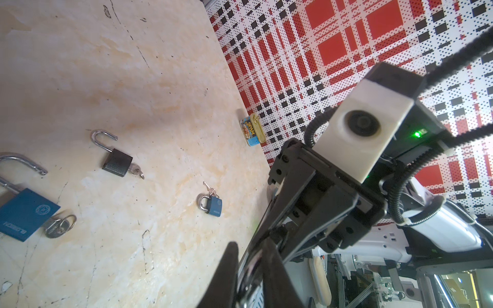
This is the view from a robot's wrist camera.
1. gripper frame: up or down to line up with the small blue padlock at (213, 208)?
Down
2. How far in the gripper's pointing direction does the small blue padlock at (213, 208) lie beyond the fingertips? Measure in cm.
Approximately 23.0 centimetres
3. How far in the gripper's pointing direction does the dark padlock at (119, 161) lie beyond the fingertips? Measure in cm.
Approximately 16.5 centimetres
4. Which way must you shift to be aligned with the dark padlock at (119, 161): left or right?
Left
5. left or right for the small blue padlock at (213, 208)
Left
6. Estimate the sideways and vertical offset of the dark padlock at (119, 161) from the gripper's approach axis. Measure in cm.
19.1 centimetres to the left / 3.8 centimetres down
